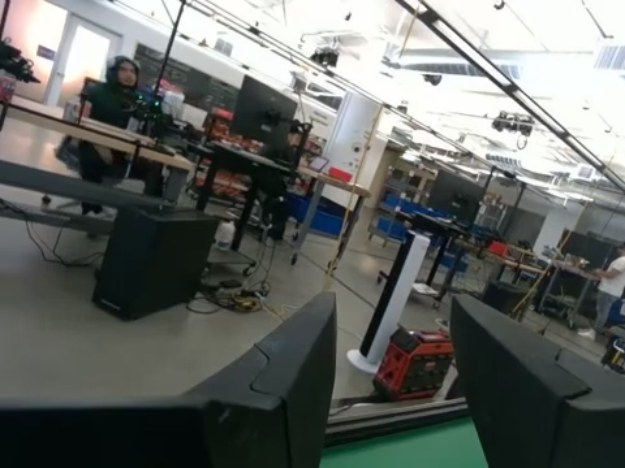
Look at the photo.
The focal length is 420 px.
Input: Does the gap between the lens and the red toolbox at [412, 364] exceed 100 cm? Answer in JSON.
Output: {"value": true}
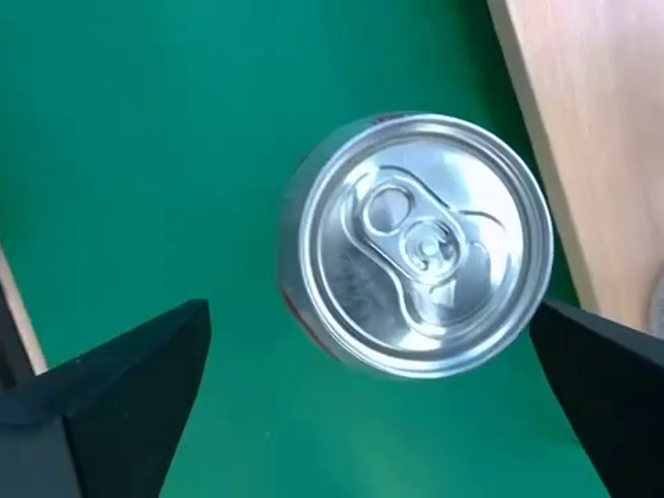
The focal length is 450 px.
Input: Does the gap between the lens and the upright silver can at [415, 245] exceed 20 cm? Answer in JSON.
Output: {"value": false}
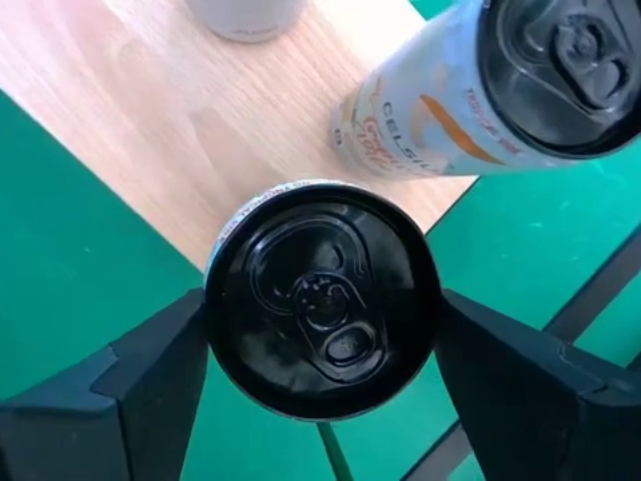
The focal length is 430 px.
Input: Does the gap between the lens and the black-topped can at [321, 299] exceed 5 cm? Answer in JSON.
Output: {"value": true}
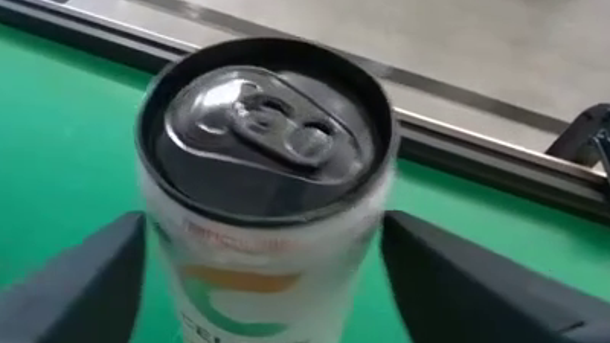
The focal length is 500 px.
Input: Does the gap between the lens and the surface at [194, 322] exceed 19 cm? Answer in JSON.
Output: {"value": false}
